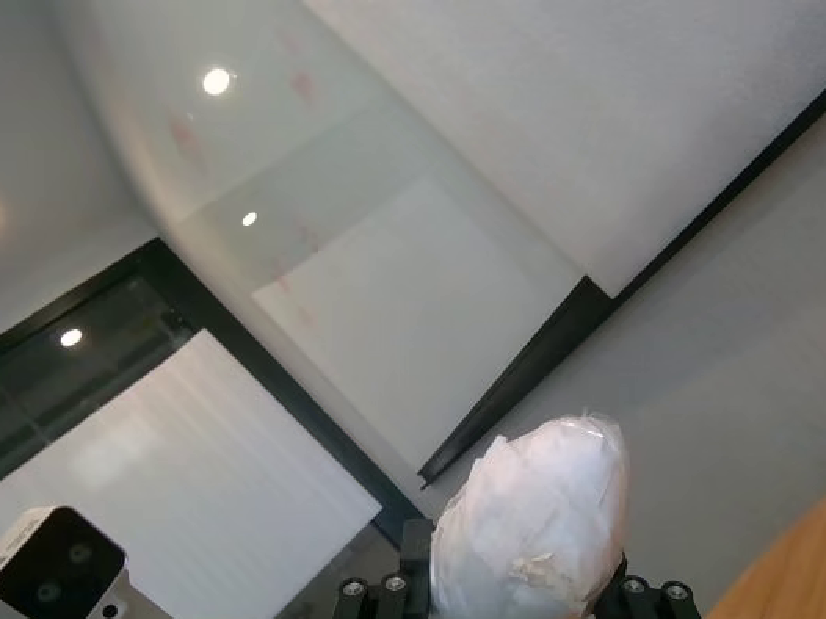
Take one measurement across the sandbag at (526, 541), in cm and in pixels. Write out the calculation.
Real size: about 4.6 cm
Endpoints: (431, 536), (625, 548)
Size in the image = sqrt((625 - 431)^2 + (548 - 536)^2) = 194 px
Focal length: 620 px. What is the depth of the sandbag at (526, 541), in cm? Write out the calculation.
Depth = focal length * real size / size in the image = 620 * 4.6 / 194 = 14.7 cm
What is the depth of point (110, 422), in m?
2.24
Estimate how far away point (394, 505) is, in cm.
225.9
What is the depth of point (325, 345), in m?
1.75
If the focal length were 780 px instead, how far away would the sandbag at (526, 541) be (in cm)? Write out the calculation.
Depth = focal length * real size / size in the image = 780 * 4.6 / 194 = 18.5 cm
